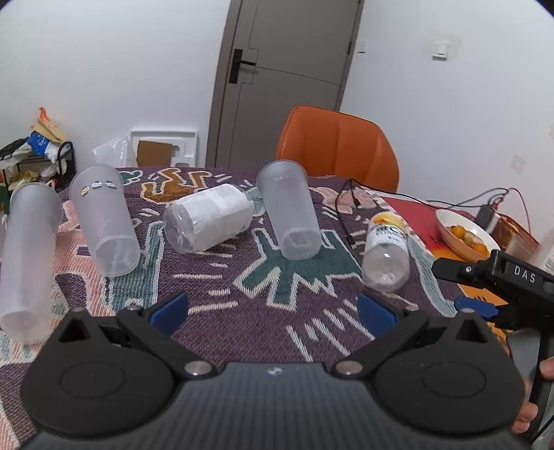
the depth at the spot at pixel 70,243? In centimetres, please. 24.9 cm
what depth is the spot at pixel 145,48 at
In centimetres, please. 111.3 cm
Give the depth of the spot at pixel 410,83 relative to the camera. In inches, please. 37.9 in
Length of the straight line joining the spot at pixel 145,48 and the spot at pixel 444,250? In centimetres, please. 173.0 cm
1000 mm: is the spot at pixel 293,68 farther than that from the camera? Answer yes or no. yes
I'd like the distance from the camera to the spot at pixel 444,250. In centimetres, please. 43.9 cm
